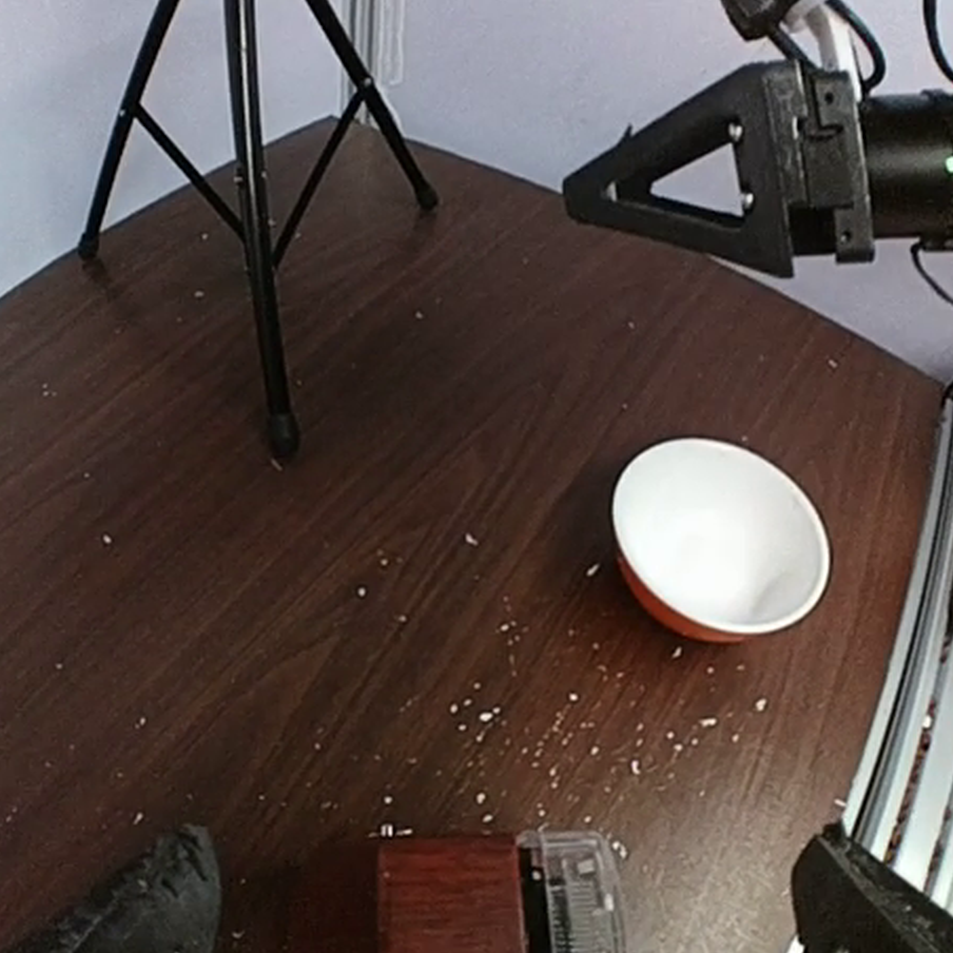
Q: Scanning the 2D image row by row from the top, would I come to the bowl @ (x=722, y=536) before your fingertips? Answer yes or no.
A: yes
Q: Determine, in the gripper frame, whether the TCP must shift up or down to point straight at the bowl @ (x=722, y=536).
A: down
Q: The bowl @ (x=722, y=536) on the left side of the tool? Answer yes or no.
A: no
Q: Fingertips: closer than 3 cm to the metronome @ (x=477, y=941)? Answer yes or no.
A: yes
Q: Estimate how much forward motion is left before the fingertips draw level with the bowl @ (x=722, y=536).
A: about 0.284 m
